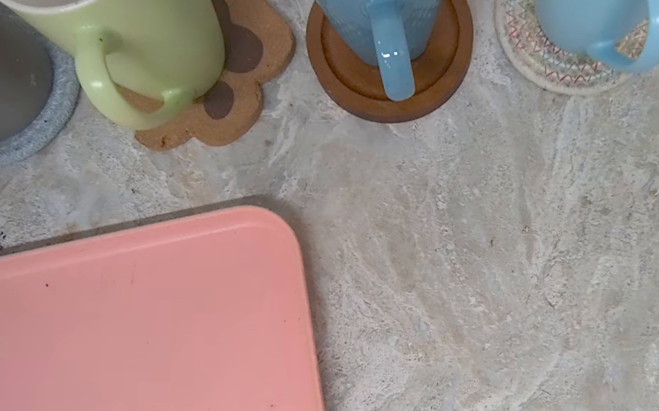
1. Distance between the point at [508, 385] and the point at [270, 147] please
[a] 20.6 centimetres
[b] 41.7 centimetres
a
2. Tell me if the point at [203, 170] is nearer to the camera than 80 centimetres.
[a] Yes
[b] No
a
3. Depth of the point at [270, 147] from the viewer?
[a] 33.9 centimetres
[b] 73.5 centimetres
[c] 15.6 centimetres
[d] 159.4 centimetres
a
4. Is the point at [474, 339] or the point at [24, 261] the nearer one?
[a] the point at [24, 261]
[b] the point at [474, 339]
b
5. What distance is the point at [508, 385] from the camera at?
[a] 26.3 centimetres
[b] 12.8 centimetres
a
6. How far is the point at [292, 402] from where the picture was taken?
[a] 7.6 centimetres
[b] 29.1 centimetres
[c] 3.8 centimetres
[d] 14.8 centimetres
b
7. What is the depth value of the point at [556, 94]?
[a] 3.8 centimetres
[b] 15.0 centimetres
[c] 7.5 centimetres
[d] 30.1 centimetres
d
